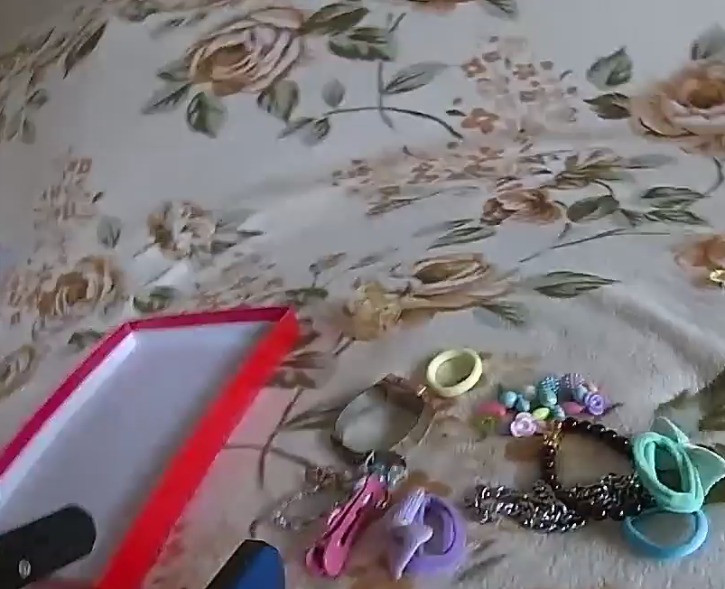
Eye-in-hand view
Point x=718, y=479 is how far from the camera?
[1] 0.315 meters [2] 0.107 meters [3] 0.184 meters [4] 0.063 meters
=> 3
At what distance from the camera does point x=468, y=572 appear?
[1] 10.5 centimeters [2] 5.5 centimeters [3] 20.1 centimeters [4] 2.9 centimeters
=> 3
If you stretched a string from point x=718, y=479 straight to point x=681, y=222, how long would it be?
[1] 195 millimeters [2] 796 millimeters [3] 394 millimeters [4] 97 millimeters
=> 3
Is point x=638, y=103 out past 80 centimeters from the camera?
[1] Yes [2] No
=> 2
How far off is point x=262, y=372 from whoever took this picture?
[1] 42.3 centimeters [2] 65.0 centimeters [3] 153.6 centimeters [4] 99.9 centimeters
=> 1
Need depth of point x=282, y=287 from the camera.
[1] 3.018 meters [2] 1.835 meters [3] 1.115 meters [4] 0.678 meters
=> 4
